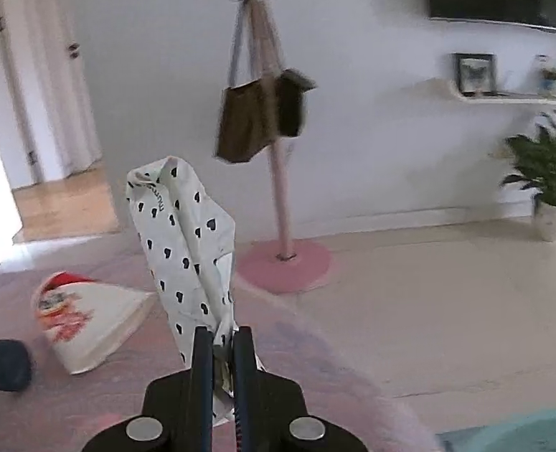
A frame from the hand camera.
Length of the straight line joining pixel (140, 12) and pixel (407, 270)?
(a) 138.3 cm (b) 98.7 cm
a
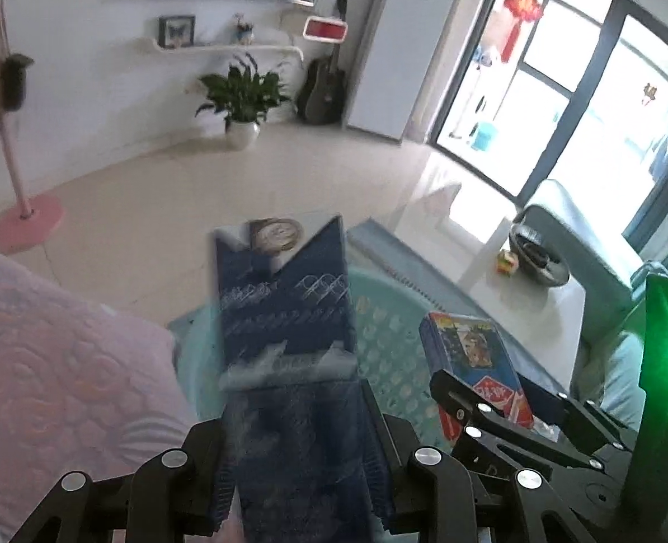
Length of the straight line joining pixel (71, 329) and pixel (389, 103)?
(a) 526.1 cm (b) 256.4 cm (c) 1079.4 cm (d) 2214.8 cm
b
